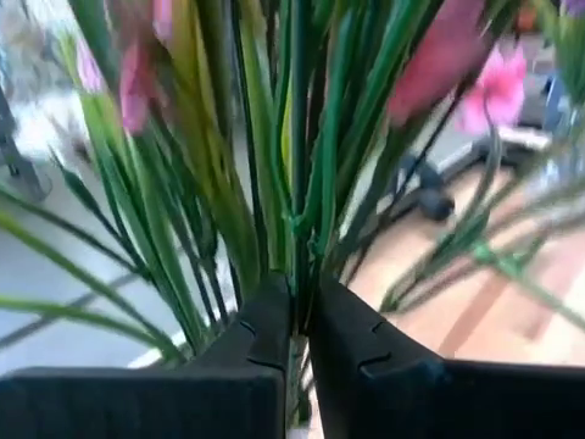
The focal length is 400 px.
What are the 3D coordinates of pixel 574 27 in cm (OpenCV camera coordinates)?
(28.6, -19.6, 42.4)

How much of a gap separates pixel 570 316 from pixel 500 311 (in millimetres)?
57

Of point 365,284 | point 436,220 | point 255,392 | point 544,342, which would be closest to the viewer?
point 255,392

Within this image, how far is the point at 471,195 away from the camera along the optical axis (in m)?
0.566

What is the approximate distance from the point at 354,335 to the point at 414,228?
0.454 metres

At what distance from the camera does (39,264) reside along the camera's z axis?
1.942 m

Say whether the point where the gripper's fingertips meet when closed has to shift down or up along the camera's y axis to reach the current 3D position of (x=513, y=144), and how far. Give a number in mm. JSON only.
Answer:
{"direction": "up", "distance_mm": 140}

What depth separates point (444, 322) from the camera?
36.4 centimetres

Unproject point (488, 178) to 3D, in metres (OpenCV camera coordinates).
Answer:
(0.285, -0.060, 0.599)

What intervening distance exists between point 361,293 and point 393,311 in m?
0.036

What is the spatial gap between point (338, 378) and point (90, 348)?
1.655 metres

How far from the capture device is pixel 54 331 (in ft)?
5.030

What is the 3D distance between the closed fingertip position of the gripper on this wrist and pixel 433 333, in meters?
0.283

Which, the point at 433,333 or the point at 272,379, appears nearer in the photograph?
the point at 272,379

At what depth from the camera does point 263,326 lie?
2.82 inches

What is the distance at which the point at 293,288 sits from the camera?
0.093 metres

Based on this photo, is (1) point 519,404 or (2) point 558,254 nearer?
(1) point 519,404

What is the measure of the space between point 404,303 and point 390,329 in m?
0.338

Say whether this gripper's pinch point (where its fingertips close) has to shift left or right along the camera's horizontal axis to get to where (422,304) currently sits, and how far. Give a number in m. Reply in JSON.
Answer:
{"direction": "right", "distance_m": 0.121}

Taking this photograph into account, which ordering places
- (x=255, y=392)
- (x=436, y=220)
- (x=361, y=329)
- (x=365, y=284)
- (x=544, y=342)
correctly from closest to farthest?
(x=255, y=392) → (x=361, y=329) → (x=544, y=342) → (x=365, y=284) → (x=436, y=220)

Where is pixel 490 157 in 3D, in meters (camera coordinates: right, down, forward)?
(0.310, -0.097, 0.645)

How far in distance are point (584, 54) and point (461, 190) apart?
0.674 feet

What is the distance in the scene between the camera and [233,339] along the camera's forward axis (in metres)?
0.066

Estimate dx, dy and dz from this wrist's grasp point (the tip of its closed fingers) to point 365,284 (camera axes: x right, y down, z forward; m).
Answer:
(0.072, 0.047, 0.304)

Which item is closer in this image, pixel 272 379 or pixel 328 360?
pixel 272 379

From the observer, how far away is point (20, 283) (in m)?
1.806

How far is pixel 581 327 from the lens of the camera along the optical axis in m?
0.354
